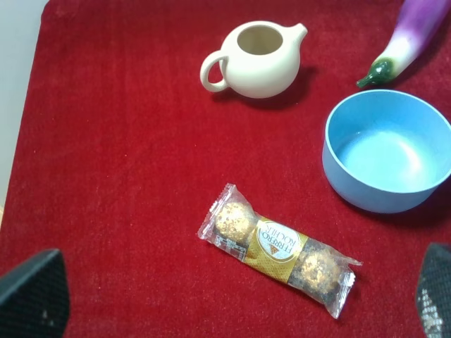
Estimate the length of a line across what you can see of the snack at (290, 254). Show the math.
True size ≈ 13.4 cm
Edge pixels: (210, 207), (350, 290)
Apparent size = √((350 - 210)² + (290 - 207)²) = 163 px
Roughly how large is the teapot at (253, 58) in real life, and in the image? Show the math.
True size ≈ 9.9 cm
Edge pixels: (207, 55), (299, 62)
Apparent size = √((299 - 207)² + (62 - 55)²) = 92 px
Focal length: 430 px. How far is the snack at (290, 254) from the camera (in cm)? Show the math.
Depth = focal length · true size / apparent size = 430 · 13.4 / 163 = 35.3 cm
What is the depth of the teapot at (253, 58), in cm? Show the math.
Depth = focal length · true size / apparent size = 430 · 9.9 / 92 = 46.3 cm
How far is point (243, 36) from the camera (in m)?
0.464
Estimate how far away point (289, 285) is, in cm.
35.1
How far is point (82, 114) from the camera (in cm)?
48.1
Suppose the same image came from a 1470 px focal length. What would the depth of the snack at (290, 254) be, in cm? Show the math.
Depth = focal length · true size / apparent size = 1470 · 13.4 / 163 = 120.8 cm
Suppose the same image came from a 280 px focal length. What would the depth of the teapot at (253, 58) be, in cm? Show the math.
Depth = focal length · true size / apparent size = 280 · 9.9 / 92 = 30.1 cm
